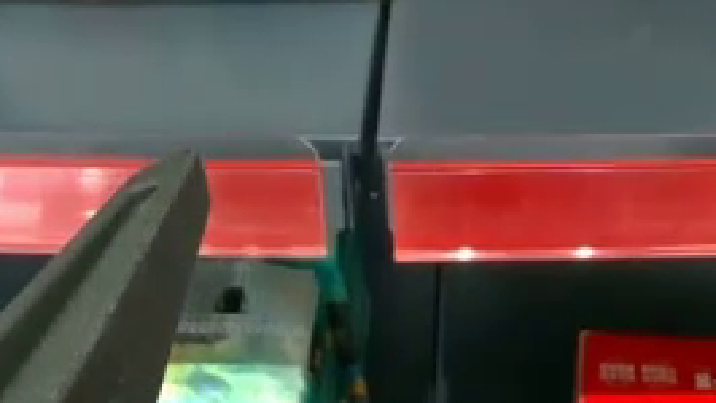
Give an estimate of the distance between the surface at (518, 372) and the surface at (138, 103). Write numbers in words.

four hundred forty-five millimetres

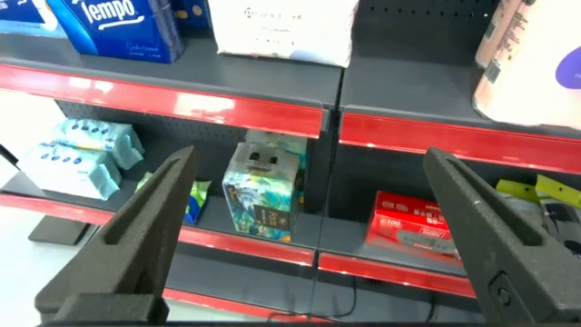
Give an estimate of the distance between the surface at (1, 132) and the red box at (413, 227). Write numbers in words.

one thousand seven hundred eighty-five millimetres

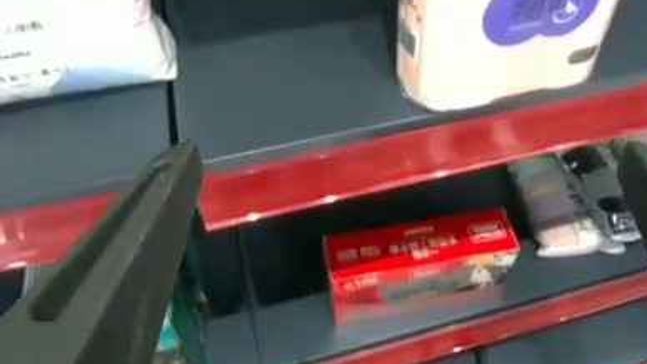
Give an estimate of the distance between the surface at (442, 299) and the surface at (586, 234). Write numbers in words.

two hundred forty millimetres

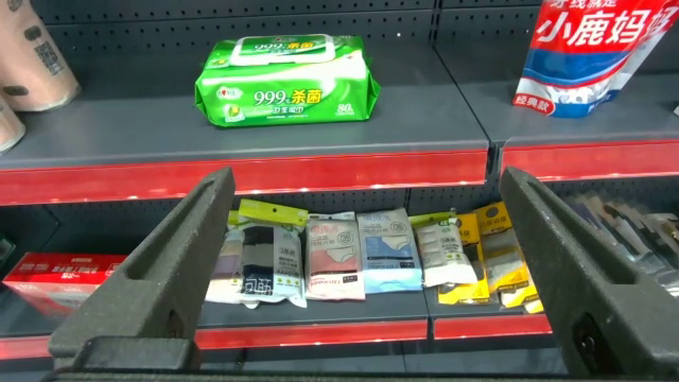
Give an estimate of the distance between the surface at (355, 159) and the green wipes at (283, 82). Write numbers in words.

one hundred fifteen millimetres

